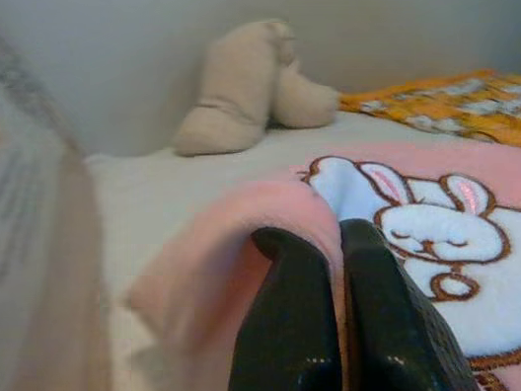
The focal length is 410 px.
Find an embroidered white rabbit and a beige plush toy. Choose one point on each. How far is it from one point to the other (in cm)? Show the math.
Embroidered white rabbit: at (491, 265), depth ~ 12.0 cm
Beige plush toy: at (253, 82), depth ~ 101.8 cm
Difference across the image ~ 34.8 cm
Depth difference = 101.8 - 12.0 = 89.8 cm
Distance = sqrt(difference across the image**2 + depth difference**2) = sqrt(34.8**2 + 89.8**2) = 96.3 cm
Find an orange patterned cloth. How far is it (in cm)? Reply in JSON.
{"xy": [513, 110], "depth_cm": 107.3}
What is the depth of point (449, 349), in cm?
6.0
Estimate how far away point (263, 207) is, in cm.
9.0
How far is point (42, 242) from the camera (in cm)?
49.8
